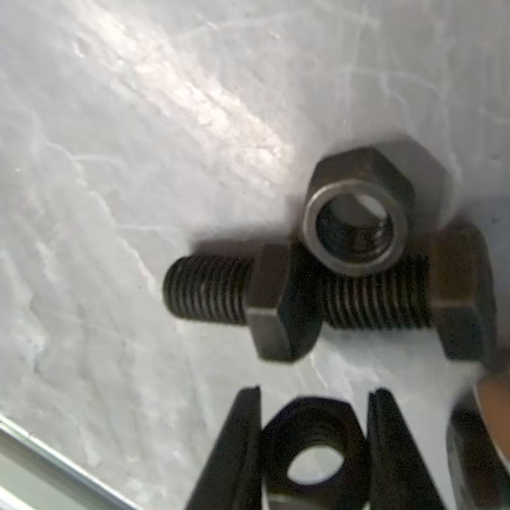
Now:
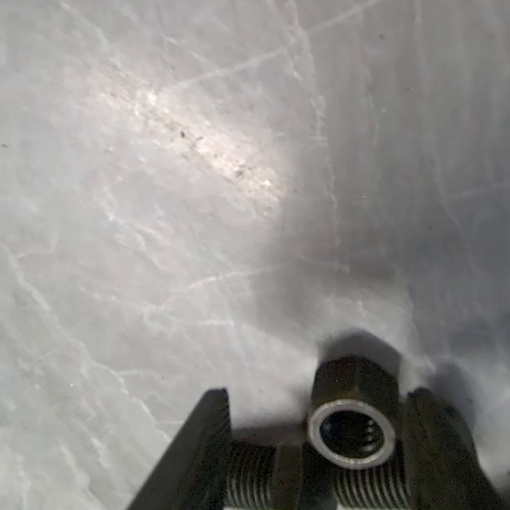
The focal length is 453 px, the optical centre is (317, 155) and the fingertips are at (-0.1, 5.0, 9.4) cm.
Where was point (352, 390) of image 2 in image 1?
[361, 170]
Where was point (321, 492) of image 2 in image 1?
[310, 292]
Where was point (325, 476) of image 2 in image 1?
[316, 278]
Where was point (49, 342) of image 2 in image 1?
out of view
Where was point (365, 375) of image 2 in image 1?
[378, 168]
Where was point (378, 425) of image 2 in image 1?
[388, 218]
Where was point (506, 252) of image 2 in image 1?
out of view
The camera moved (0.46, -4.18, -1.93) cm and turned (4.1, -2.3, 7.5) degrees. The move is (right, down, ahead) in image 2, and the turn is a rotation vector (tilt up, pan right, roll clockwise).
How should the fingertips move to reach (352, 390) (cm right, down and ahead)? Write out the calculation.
In image 1: (361, 170)
Lens distortion: small
Corrected for the turn = (361, 170) rotated by (-4.1, 2.3, -7.5) degrees = (383, 196)
Parallax in y = 196 − 390 = -194 px
Pixels from centre = 196 − 155 = 41 px
Depth = (focal length × move down − pixels from centre × move ahead) ÷ parallax = (453 × (-4.18) − 41 × (-1.93)) ÷ (-194) = (-1893.54 − (-79.13)) ÷ (-194) = -1814.41 ÷ (-194) = 9.4 cm
Right of the camera ≈ 0.7 cm
Down from the camera ≈ 4.5 cm
From the fingertips = (right, down, depth) − fingertips = (0.7, 4.5, 9.4) − (-0.1, 5.0, 9.4) = (0.8, -0.5, 0.0) cm
Between the fingers? yes
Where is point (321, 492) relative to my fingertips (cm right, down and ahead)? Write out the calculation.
In image 1: (310, 292)
Lens distortion: small, but non-square pixels can throw off triangulation
Estimated depth ≈ 10.8 cm
Right of the camera ≈ 0.1 cm
Down from the camera ≈ 7.5 cm
From the fingertips = (right, down, depth) − fingertips = (0.1, 7.5, 10.8) − (-0.1, 5.0, 9.4) = (0.2, 2.5, 1.4) cm
Between the fingers? no
